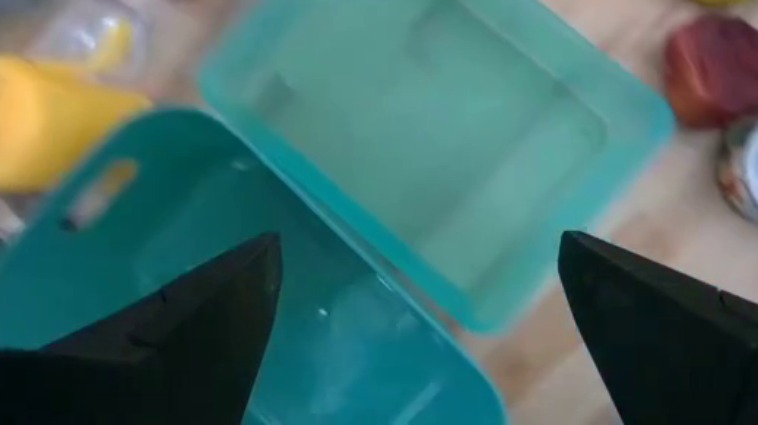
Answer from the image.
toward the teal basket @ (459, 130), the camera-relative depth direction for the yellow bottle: farther
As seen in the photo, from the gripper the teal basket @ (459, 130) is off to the right.
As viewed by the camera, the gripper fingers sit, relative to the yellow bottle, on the right.
